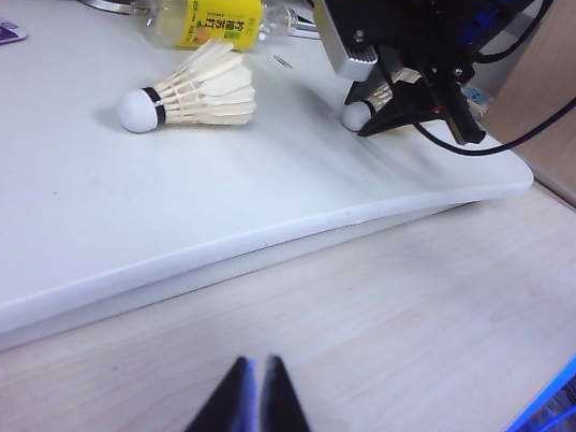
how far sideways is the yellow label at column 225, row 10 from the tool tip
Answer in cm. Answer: 7.2 centimeters left.
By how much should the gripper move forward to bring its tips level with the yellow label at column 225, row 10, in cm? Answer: 40.1 centimeters.
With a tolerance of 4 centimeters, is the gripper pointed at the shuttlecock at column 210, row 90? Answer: Nope.
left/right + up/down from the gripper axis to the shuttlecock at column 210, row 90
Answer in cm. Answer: 5.9 centimeters left, 2.9 centimeters down.
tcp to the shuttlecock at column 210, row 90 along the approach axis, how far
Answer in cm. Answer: 24.8 centimeters.
